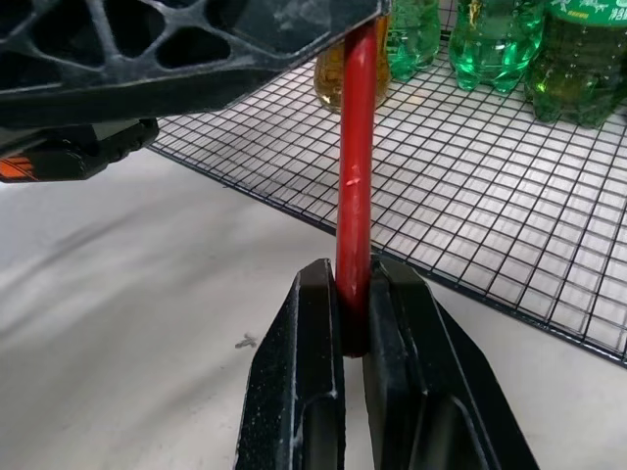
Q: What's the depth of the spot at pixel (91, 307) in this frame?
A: Around 18.4 centimetres.
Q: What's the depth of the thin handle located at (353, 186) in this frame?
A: Around 7.8 centimetres.
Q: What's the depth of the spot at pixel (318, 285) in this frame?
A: Around 7.7 centimetres.
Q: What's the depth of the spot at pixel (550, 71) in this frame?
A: Around 23.6 centimetres.
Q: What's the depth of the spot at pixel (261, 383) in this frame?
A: Around 6.1 centimetres.
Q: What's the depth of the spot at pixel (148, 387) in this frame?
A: Around 15.5 centimetres.
